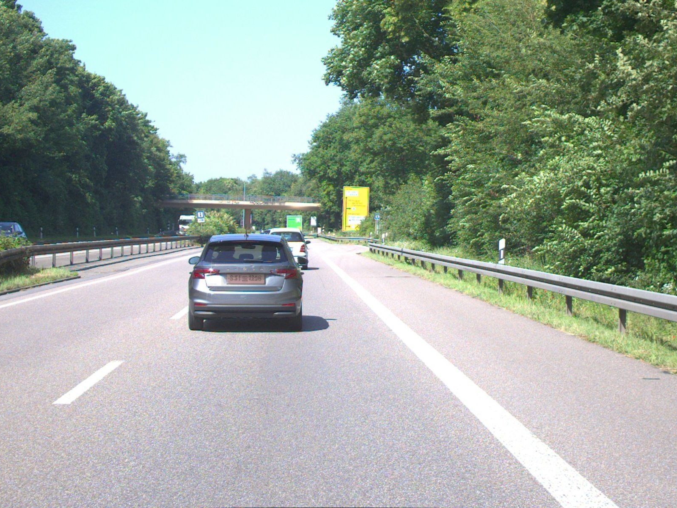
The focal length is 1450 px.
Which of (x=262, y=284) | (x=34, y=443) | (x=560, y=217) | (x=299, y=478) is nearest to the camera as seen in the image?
(x=299, y=478)

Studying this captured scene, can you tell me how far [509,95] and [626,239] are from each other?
40.3 feet

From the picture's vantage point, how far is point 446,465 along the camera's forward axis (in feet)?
30.7

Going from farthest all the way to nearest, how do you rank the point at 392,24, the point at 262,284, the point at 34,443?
the point at 392,24 > the point at 262,284 > the point at 34,443

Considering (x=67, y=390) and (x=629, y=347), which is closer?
(x=67, y=390)

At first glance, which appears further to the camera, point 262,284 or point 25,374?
point 262,284

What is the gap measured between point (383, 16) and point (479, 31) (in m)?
9.30

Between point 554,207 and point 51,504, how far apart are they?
904 inches

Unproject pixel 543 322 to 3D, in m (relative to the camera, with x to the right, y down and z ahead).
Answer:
(3.31, 1.10, 23.53)

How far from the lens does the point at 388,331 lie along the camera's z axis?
21.4 metres

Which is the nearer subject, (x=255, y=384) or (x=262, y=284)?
(x=255, y=384)

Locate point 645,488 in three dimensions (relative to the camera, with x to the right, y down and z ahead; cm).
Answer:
(182, 139, 866)

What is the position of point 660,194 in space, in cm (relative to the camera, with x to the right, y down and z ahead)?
(528, -97, 2383)

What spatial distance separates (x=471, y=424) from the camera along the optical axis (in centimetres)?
1136

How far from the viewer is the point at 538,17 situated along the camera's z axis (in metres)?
35.0

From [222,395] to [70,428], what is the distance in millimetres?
2353

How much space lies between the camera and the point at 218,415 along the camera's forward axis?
1179cm

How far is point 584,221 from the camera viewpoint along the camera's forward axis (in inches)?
1117

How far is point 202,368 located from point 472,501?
7.82m

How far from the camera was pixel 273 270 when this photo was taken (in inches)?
792

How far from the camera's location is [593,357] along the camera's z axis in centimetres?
1738

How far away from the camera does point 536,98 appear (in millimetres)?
35841

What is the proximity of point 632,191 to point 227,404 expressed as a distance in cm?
1585
